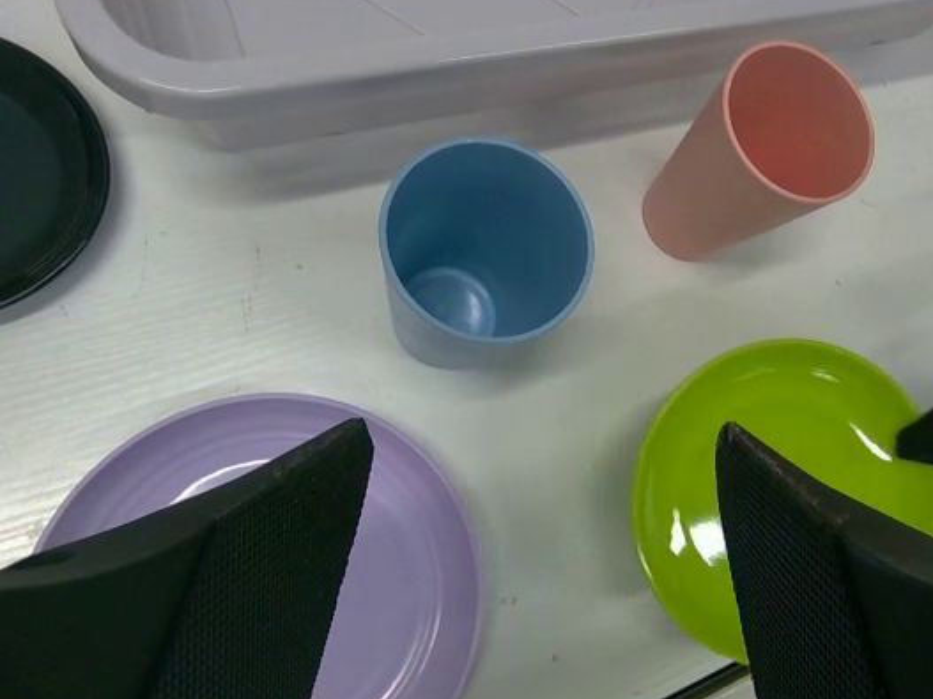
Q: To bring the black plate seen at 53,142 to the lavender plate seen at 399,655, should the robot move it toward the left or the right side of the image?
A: right
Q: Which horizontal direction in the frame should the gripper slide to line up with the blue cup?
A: left
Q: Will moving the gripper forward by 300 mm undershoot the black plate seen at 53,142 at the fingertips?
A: No
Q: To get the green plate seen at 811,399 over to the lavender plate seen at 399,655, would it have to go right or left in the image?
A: left
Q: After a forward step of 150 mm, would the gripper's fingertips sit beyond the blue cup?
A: No
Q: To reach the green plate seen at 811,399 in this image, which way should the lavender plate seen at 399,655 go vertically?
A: up
